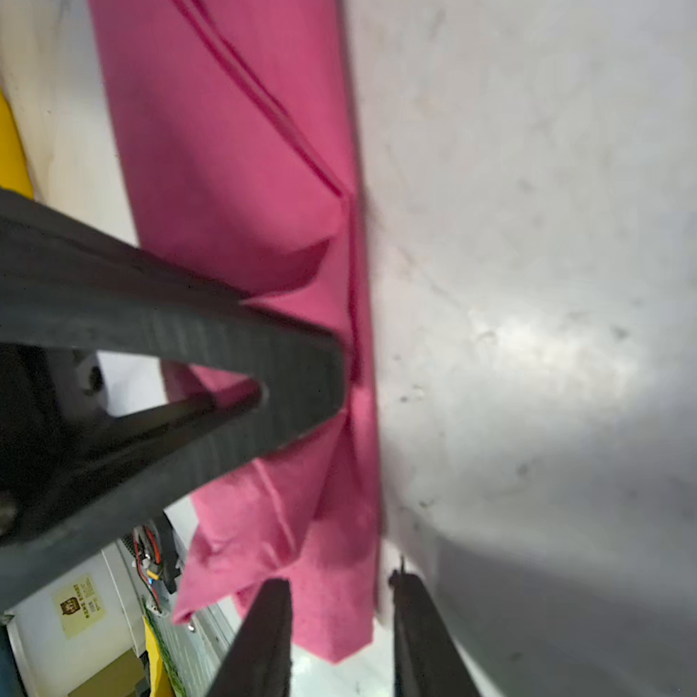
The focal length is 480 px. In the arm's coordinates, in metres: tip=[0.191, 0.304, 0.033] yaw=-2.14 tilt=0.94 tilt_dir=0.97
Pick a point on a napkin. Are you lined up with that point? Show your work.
Napkin: pixel (252, 137)
Where the gripper would land if lowered straight down: (379, 563)
Error right in the image ≈ -0.027 m
Error up in the image ≈ 0.078 m
Image right, in the arm's axes = (cos(yaw), sin(yaw)) = (cos(-2.14), sin(-2.14)) = (-0.539, -0.842)
Image up, in the arm's axes = (-sin(yaw), cos(yaw)) = (0.842, -0.539)
Move = error right · image right + error up · image up = -0.027 · (-0.539, -0.842) + 0.078 · (0.842, -0.539) = (0.080, -0.019) m
Goal = tip + move = (0.191, 0.304) + (0.080, -0.019) = (0.271, 0.285) m
Distance to move = √(0.080² + (-0.019)²) = 0.082 m
Lined up (within 0.02 m)? 0.082 ≥ 0.02, so no
